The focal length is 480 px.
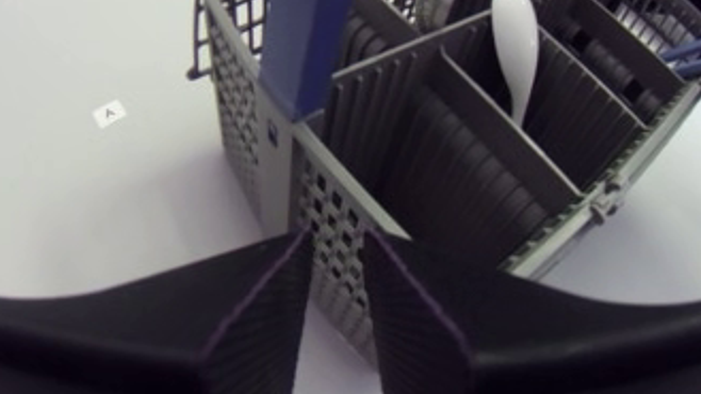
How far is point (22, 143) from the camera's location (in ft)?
0.76

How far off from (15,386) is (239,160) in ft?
0.58

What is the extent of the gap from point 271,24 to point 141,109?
185mm

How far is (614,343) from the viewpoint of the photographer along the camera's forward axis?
4.5cm

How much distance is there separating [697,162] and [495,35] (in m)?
0.26

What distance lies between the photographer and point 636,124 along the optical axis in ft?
0.50

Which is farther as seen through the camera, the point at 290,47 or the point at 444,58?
the point at 444,58

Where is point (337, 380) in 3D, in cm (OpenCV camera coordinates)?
(-0.5, 8.2, 20.4)

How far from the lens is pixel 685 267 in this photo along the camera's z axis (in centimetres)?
25.4

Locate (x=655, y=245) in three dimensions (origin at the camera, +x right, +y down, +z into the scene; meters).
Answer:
(0.189, 0.038, 0.259)

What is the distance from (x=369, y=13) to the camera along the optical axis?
163 mm

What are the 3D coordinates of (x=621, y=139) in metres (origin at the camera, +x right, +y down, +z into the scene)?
(0.100, -0.018, 0.158)

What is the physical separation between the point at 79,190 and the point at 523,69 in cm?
21.9

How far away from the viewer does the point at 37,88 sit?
0.25 meters

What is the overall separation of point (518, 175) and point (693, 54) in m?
0.14

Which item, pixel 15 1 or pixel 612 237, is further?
pixel 15 1

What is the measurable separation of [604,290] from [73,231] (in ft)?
0.93

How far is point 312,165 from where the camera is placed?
4.59 inches

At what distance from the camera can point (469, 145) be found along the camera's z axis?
0.16 m

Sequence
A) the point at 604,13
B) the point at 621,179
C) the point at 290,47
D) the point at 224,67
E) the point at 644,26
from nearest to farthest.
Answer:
the point at 290,47
the point at 621,179
the point at 224,67
the point at 604,13
the point at 644,26

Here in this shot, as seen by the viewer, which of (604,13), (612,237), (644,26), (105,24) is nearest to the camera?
(604,13)

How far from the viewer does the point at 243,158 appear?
0.669 feet

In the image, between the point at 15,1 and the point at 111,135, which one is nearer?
the point at 111,135
